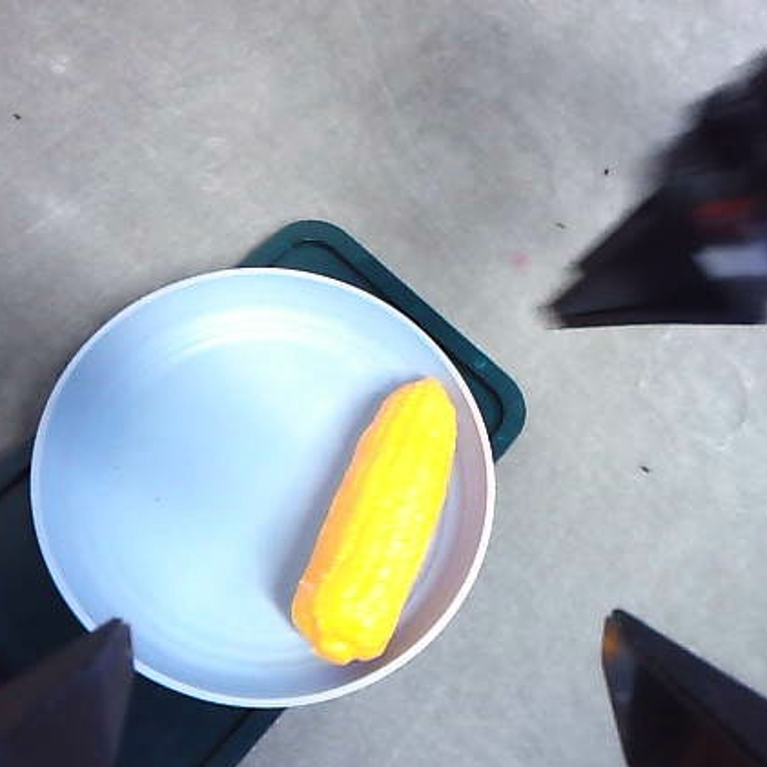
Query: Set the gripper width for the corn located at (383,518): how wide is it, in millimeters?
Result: About 45 millimeters.
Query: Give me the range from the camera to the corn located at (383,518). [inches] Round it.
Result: 14 inches or so.
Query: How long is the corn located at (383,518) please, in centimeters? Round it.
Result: About 14 centimeters, I think.
